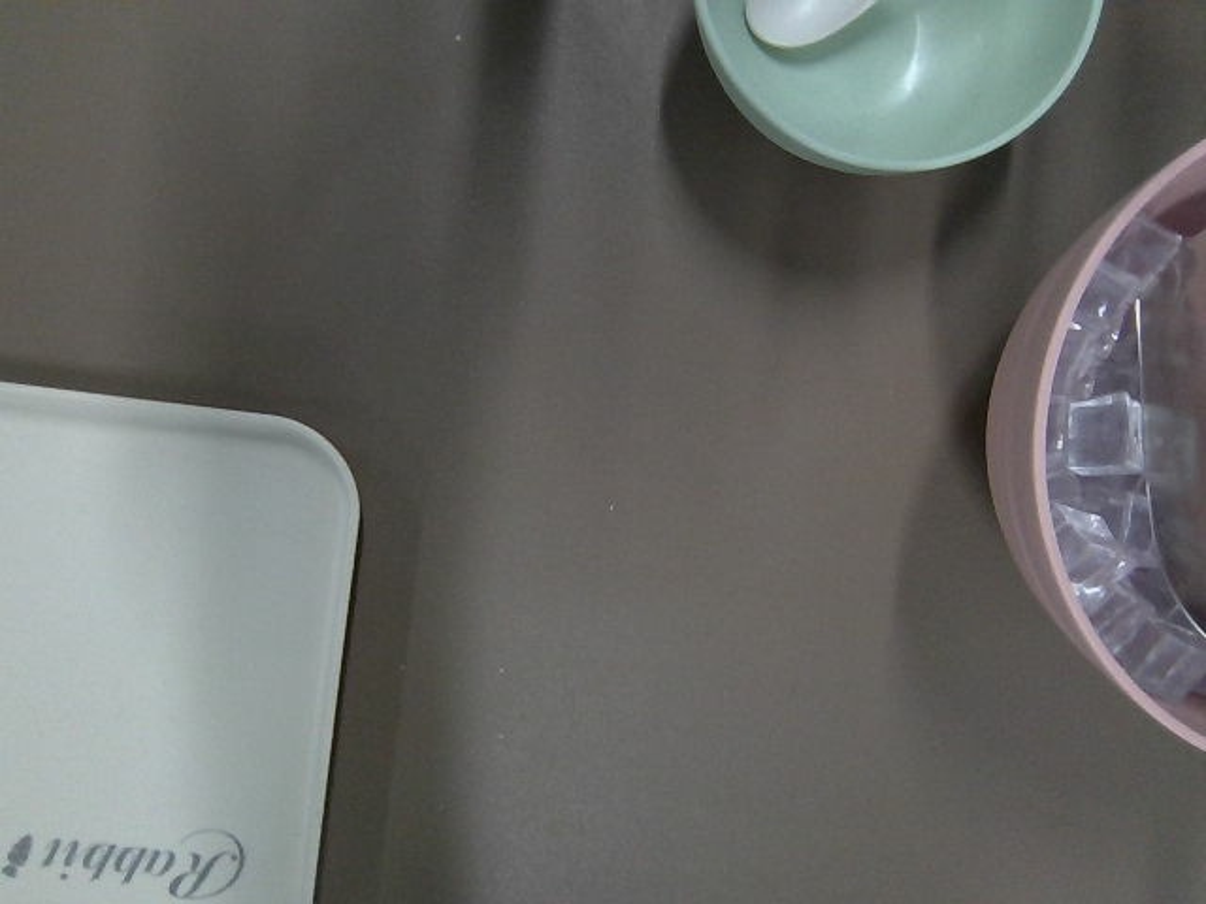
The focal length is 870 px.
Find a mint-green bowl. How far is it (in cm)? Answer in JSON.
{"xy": [924, 85], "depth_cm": 32.3}
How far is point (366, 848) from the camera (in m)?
0.33
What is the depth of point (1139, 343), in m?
0.29
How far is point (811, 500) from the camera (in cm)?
33.8
